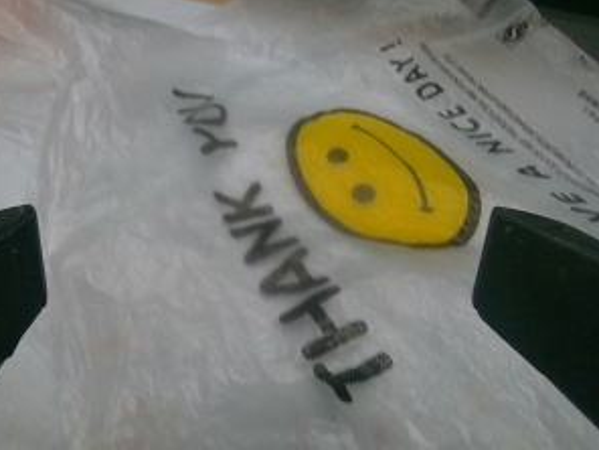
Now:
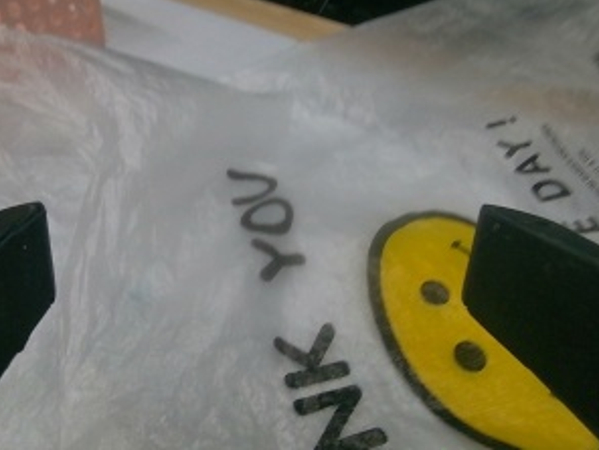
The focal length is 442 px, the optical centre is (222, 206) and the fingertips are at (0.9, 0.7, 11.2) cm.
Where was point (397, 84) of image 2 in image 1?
[310, 25]
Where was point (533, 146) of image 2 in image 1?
[415, 60]
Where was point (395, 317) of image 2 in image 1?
[307, 174]
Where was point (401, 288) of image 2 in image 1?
[312, 155]
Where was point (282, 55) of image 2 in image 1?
[213, 13]
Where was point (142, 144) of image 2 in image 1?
[100, 59]
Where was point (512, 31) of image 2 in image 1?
out of view
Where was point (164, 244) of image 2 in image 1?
[123, 134]
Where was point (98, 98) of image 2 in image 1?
[61, 28]
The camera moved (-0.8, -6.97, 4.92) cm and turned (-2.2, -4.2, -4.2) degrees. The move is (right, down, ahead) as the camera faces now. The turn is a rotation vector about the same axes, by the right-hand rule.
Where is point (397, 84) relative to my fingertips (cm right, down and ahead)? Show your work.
Match in image 1: (310, 25)
Lens distortion: small
With the camera's turn undone = (310, 25) rotated by (2.2, 4.2, 4.2) degrees = (360, 10)
Parallax in y = 10 - 84 = -74 px
Pixels from centre = 10 - 206 = -196 px
Depth = (focal length × move down - pixels from centre × move ahead) / parallax = (442 × (-6.97) - (-196) × 4.92) / (-74) = (-3080.74 - (-964.32)) / (-74) = -2116.42 / (-74) = 28.6 cm
Right of the camera = (x - centre x) × depth / focal length = (397 - 222) × 28.6 / 442 = 11.3 cm
Down from the camera = (y - centre y) × depth / focal length = (84 - 206) × 28.6 / 442 = -7.9 cm
From the fingertips = (right, down, depth) - fingertips = (11.3, -7.9, 28.6) - (0.9, 0.7, 11.2) = (10.4, -8.6, 17.4) cm
Would the fingertips close on that exact spot? no
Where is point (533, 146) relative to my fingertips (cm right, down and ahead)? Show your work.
Match in image 1: (415, 60)
Lens distortion: small
With the camera's turn undone = (415, 60) rotated by (2.2, 4.2, 4.2) degrees = (469, 52)
Parallax in y = 52 - 146 = -94 px
Pixels from centre = 52 - 206 = -154 px
Depth = (focal length × move down - pixels from centre × move ahead) / parallax = (442 × (-6.97) - (-154) × 4.92) / (-94) = (-3080.74 - (-757.68)) / (-94) = -2323.06 / (-94) = 24.7 cm
Right of the camera ≈ 17.6 cm
Down from the camera ≈ -3.4 cm
From the fingertips = (right, down, depth) - fingertips = (17.6, -3.4, 24.7) - (0.9, 0.7, 11.2) = (16.7, -4.1, 13.5) cm
Would the fingertips close on that exact spot? no
